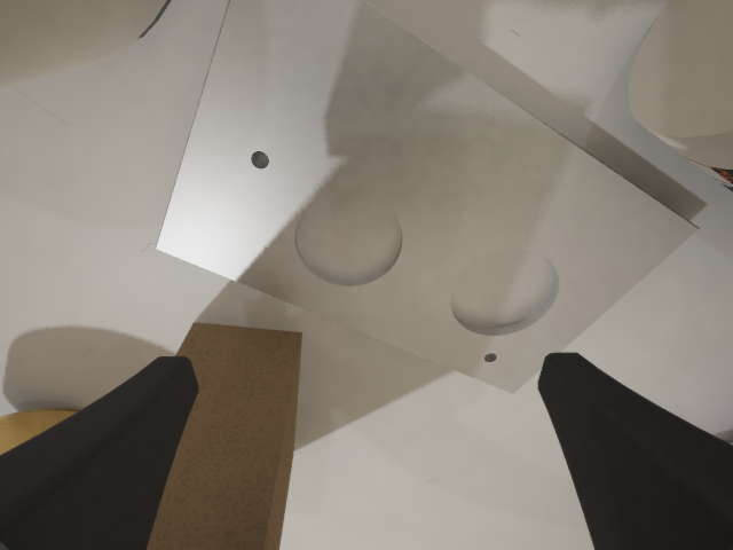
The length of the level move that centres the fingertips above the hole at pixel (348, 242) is 0.6 cm.
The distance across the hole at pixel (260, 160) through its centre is 0.5 cm.
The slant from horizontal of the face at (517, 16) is 0 deg.
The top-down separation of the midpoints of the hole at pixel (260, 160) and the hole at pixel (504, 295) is 10.1 cm.
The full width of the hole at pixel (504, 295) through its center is 4.1 cm.
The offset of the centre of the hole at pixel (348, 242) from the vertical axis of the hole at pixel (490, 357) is 8.3 cm.
